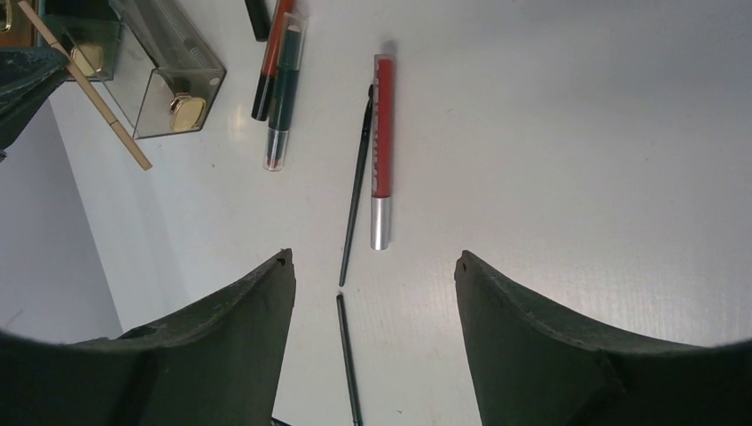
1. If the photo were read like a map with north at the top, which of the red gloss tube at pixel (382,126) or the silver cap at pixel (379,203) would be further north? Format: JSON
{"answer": "the red gloss tube"}
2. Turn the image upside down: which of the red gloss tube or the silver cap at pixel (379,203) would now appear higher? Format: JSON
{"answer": "the silver cap"}
